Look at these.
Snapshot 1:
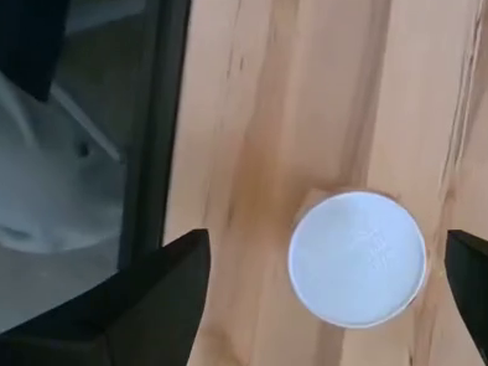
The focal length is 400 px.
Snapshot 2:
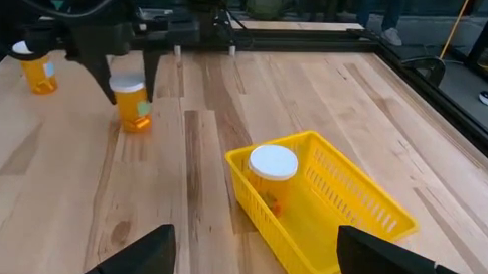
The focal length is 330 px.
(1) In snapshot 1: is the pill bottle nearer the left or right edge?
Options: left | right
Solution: right
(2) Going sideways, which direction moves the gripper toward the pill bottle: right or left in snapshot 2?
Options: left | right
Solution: left
